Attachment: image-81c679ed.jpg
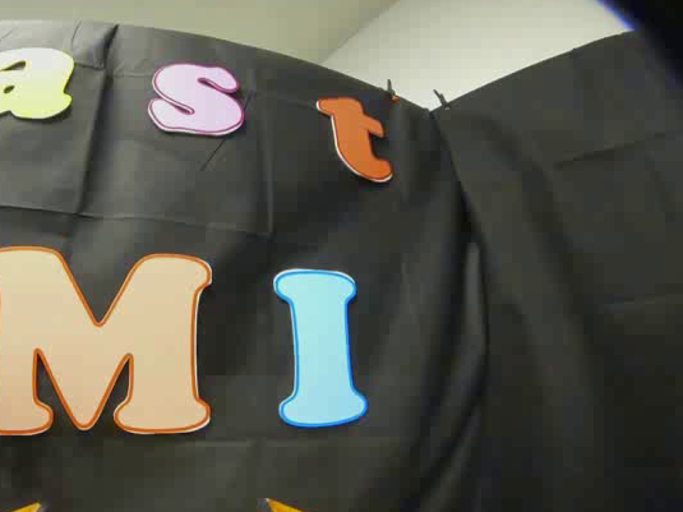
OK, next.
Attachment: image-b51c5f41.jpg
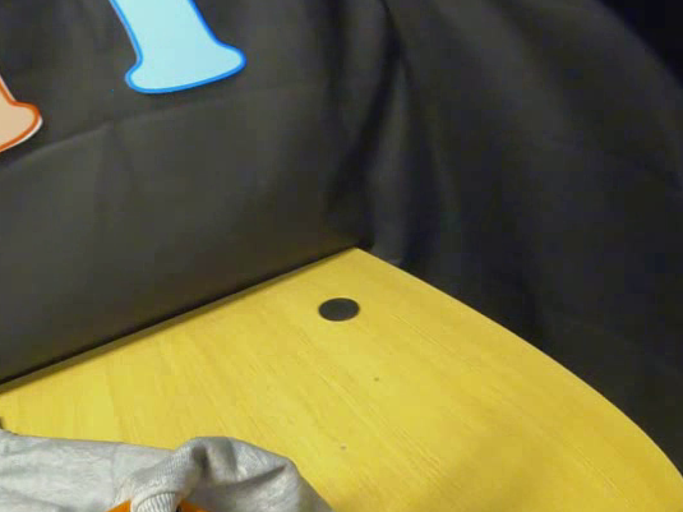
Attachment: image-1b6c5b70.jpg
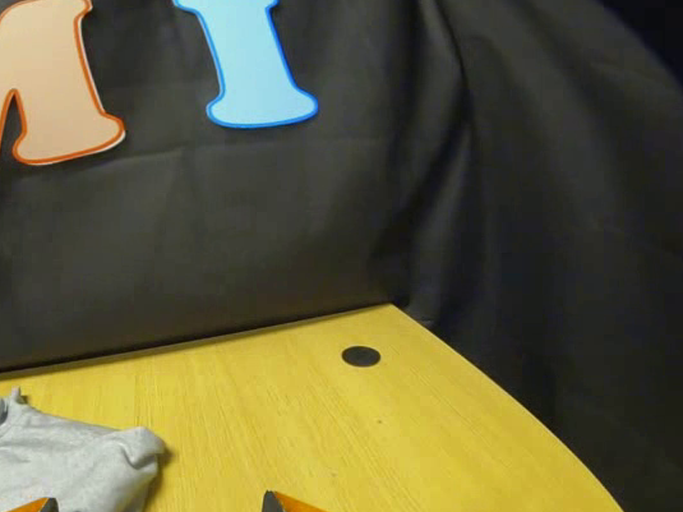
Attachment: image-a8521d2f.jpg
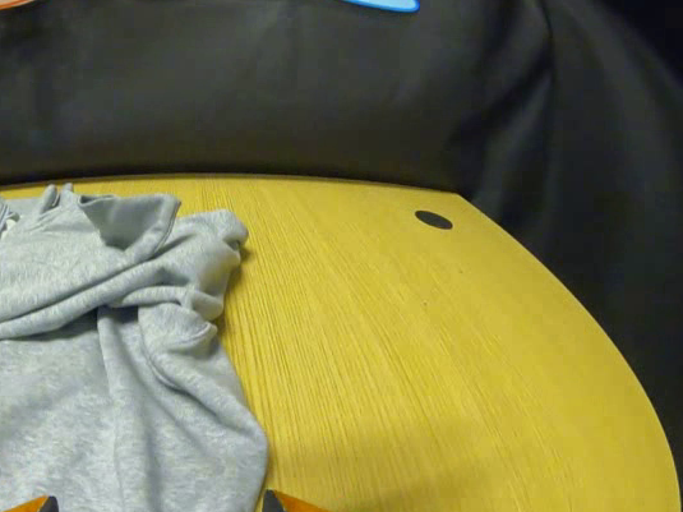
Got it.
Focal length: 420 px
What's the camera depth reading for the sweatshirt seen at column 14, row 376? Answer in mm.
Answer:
~184 mm
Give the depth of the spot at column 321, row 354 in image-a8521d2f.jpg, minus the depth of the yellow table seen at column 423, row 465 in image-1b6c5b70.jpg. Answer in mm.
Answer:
-79 mm
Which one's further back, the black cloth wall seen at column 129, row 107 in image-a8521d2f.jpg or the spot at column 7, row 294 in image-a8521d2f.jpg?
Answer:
The black cloth wall seen at column 129, row 107 in image-a8521d2f.jpg
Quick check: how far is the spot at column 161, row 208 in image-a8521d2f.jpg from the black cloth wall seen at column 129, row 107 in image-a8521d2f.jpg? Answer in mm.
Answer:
~333 mm
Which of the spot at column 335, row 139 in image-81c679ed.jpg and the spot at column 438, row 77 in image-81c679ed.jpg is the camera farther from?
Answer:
The spot at column 438, row 77 in image-81c679ed.jpg
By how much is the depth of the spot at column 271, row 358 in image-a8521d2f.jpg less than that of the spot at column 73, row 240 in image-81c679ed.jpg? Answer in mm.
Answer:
288 mm
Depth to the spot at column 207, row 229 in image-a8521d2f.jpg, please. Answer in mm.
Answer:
~322 mm
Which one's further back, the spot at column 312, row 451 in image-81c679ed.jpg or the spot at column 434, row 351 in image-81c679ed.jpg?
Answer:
The spot at column 434, row 351 in image-81c679ed.jpg
